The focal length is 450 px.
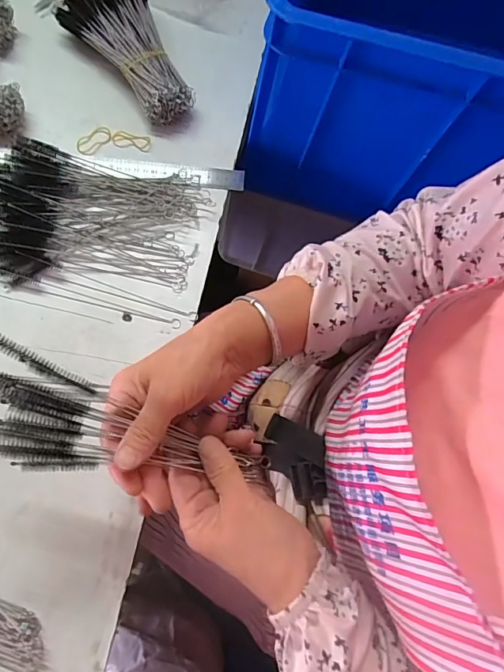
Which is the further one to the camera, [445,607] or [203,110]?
[203,110]

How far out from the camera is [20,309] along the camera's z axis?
0.413 m

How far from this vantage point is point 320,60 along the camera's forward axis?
0.392 m

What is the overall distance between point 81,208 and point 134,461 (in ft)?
0.924

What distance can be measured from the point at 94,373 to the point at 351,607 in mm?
270

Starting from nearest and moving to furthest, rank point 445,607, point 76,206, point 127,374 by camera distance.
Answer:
point 445,607, point 127,374, point 76,206

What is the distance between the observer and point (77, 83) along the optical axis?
1.652 feet

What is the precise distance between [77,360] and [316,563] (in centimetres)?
26.0

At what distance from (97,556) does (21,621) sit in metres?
0.071

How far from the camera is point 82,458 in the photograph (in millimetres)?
284

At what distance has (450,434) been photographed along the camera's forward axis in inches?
9.95

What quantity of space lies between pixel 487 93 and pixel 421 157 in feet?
0.288

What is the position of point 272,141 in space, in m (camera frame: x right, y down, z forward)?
(0.020, -0.225, 0.506)

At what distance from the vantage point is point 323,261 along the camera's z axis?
0.341 metres

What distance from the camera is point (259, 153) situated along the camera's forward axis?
527 millimetres

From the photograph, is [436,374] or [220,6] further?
[220,6]

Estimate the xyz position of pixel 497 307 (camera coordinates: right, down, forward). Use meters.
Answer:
(0.125, -0.017, 0.260)

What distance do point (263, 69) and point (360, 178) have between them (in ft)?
0.549

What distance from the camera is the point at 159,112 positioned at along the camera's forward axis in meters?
0.475

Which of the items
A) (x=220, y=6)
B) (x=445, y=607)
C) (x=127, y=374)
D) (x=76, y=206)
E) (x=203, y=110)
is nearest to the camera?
(x=445, y=607)

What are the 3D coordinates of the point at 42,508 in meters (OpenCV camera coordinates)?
(-0.182, 0.147, 0.371)

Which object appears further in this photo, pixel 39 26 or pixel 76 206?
pixel 39 26

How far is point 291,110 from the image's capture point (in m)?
0.460
